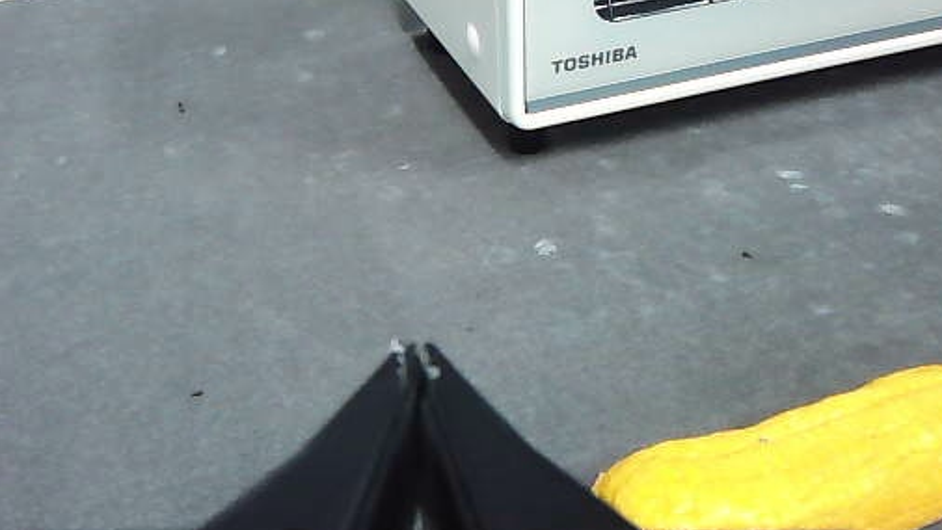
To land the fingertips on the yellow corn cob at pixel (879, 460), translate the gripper eleven centimetres right, six centimetres down and six centimetres forward.
